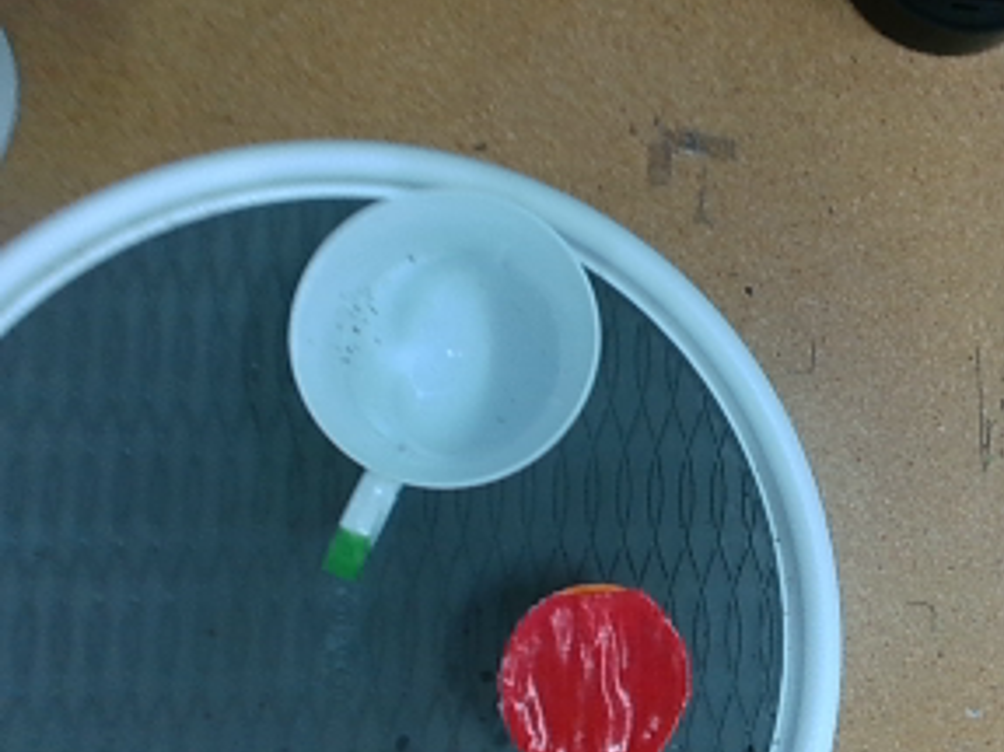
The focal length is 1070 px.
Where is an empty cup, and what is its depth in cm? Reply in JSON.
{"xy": [442, 337], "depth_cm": 32.4}
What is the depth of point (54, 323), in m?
0.322
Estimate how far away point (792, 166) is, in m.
0.538
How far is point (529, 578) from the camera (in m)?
0.329
